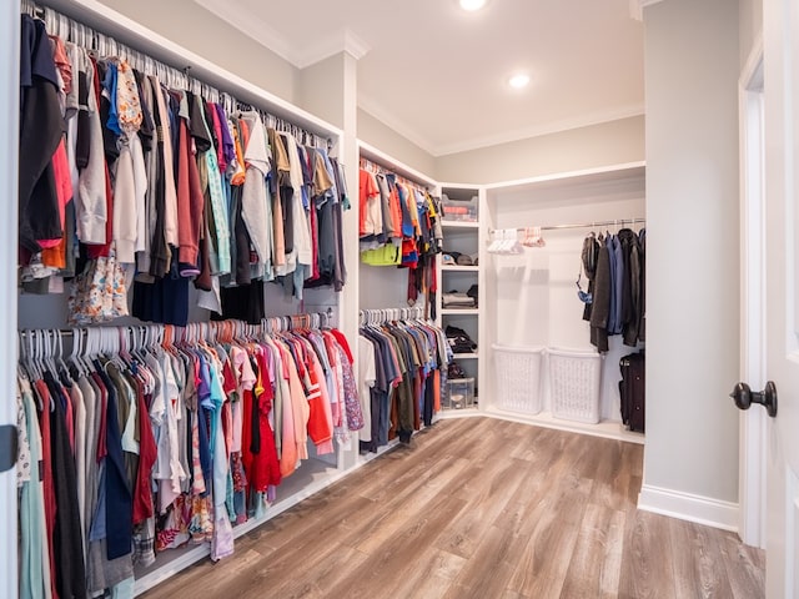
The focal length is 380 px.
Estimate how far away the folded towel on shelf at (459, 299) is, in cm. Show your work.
Opposite edges: (442, 300), (477, 300)
True size ≈ 33.9 cm
Apparent size = 477 - 442 = 35 px
Distance = focal length × true size / apparent size = 380 × 33.9 / 35 = 368.1 cm
